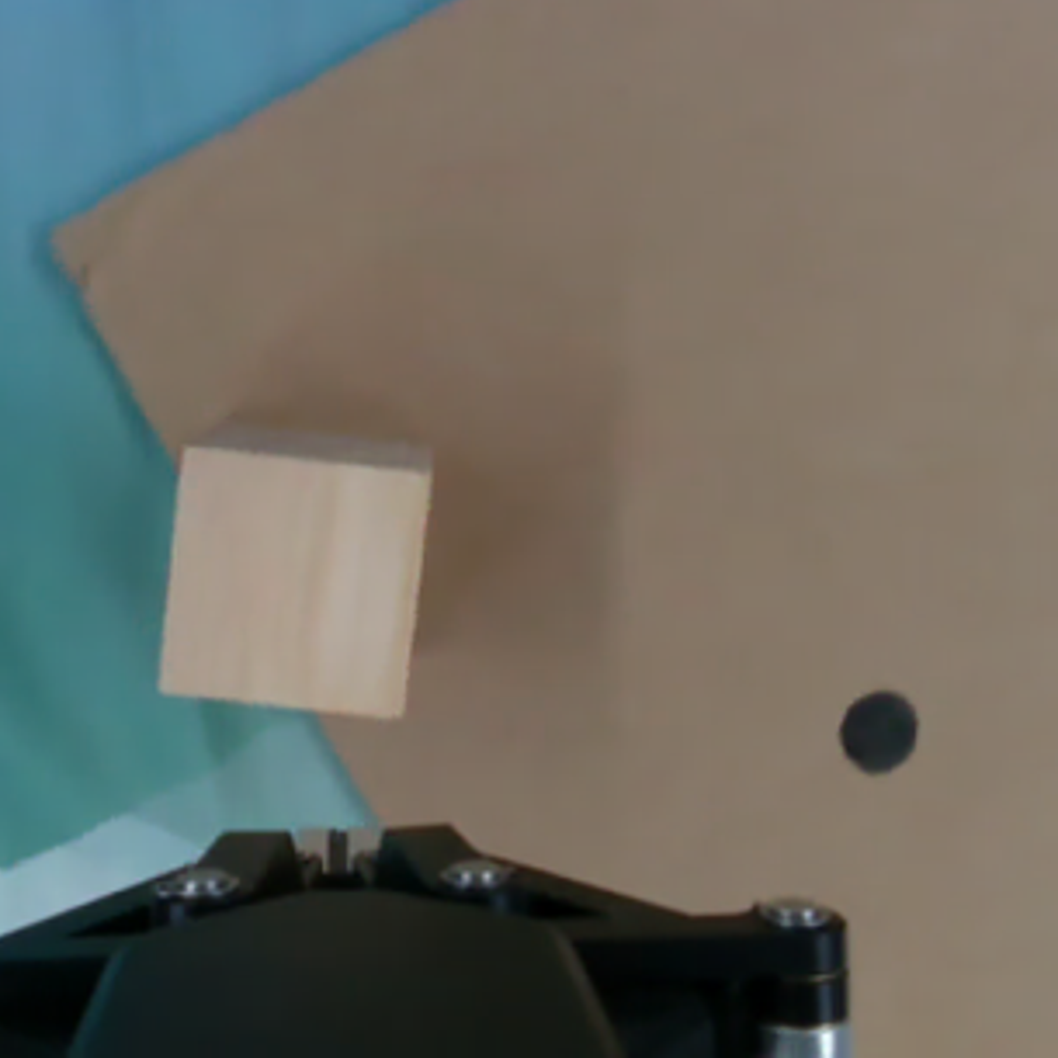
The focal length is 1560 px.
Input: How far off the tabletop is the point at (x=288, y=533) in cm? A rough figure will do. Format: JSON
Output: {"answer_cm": 6}
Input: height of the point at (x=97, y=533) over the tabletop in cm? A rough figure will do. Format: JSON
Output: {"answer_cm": 0}
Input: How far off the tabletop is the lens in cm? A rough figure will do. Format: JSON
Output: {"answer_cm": 42}
